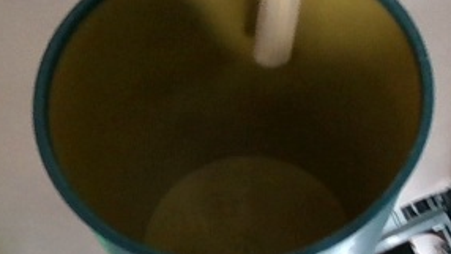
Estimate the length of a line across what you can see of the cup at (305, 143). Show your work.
Physical span ≈ 7.0 cm
Endpoints: (100, 239), (431, 86)
Span in the image = √((431 - 100)² + (239 - 86)²) = 365 px
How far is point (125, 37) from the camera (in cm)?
14.3
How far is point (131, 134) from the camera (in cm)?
16.2
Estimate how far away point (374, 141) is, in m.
0.153
